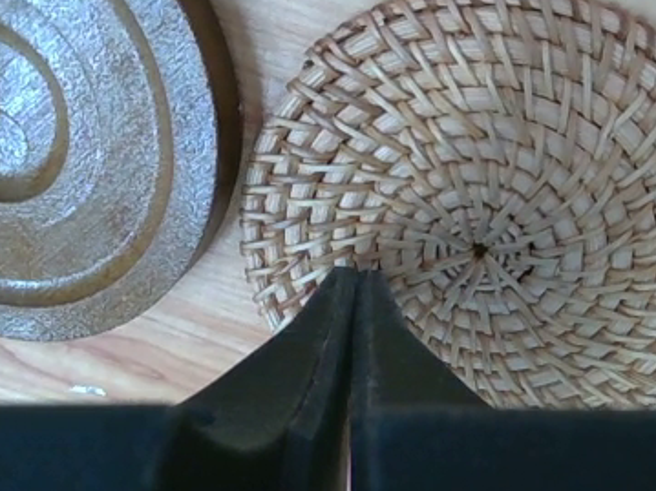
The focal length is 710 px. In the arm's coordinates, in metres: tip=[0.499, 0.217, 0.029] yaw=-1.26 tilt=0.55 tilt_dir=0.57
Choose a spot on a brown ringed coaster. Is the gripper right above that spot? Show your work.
Brown ringed coaster: pixel (24, 97)
Going straight down, the gripper lands at: (357, 287)
Offset right in the picture: about -0.071 m
Offset up in the picture: about 0.037 m
Picture right, in the arm's axes = (cos(yaw), sin(yaw)) = (cos(-1.26), sin(-1.26)) = (0.306, -0.952)
Picture up, in the arm's axes = (-sin(yaw), cos(yaw)) = (0.952, 0.306)
Move = offset right * picture right + offset up * picture up = -0.071 * (0.306, -0.952) + 0.037 * (0.952, 0.306) = (0.013, 0.079) m
Target = tip + move = (0.499, 0.217) + (0.013, 0.079) = (0.512, 0.296) m
Distance to move = sqrt(0.013^2 + 0.079^2) = 0.080 m
Lined up (within 0.02 m)? 0.080 >= 0.02, so no
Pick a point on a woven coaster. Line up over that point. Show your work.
Woven coaster: pixel (508, 148)
Going straight down, the gripper lands at: (357, 287)
Offset right in the picture: about 0.030 m
Offset up in the picture: about 0.031 m
Picture right, in the arm's axes = (cos(yaw), sin(yaw)) = (cos(-1.26), sin(-1.26)) = (0.306, -0.952)
Picture up, in the arm's axes = (-sin(yaw), cos(yaw)) = (0.952, 0.306)
Move = offset right * picture right + offset up * picture up = 0.030 * (0.306, -0.952) + 0.031 * (0.952, 0.306) = (0.039, -0.019) m
Target = tip + move = (0.499, 0.217) + (0.039, -0.019) = (0.538, 0.198) m
Distance to move = sqrt(0.039^2 + (-0.019)^2) = 0.043 m
Already lined up (within 0.02 m)? 0.043 >= 0.02, so no
